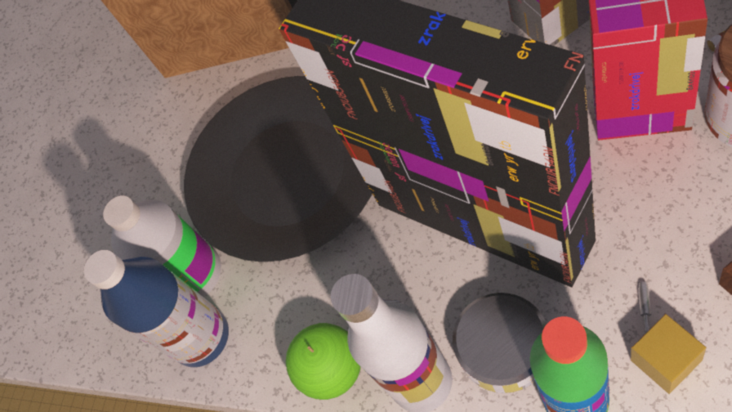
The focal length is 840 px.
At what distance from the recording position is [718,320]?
732 millimetres

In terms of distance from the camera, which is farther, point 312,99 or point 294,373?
point 312,99

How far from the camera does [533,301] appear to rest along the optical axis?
0.783 meters

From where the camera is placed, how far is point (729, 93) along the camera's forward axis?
0.729 meters

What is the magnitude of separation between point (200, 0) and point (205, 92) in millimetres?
125

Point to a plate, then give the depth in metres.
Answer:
(272,175), 0.919 metres

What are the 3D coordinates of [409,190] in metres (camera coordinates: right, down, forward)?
(0.040, -0.015, 0.777)

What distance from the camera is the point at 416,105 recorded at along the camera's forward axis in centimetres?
60.6

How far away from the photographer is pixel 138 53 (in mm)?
1059

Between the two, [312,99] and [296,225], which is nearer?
[296,225]

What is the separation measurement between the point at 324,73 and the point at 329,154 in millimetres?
273

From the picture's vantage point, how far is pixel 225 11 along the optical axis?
93.4 cm

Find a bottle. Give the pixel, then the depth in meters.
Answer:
[158,307], 0.731 meters

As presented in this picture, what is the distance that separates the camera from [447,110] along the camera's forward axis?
587mm

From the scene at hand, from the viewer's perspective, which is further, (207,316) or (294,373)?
(207,316)

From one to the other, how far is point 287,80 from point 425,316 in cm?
32.1

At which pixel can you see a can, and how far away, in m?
(497,341), 0.739 m

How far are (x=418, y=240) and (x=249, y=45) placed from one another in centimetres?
32.7

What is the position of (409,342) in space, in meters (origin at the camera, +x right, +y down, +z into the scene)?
(0.033, 0.104, 0.639)

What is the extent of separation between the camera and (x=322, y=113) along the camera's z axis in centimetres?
93.2
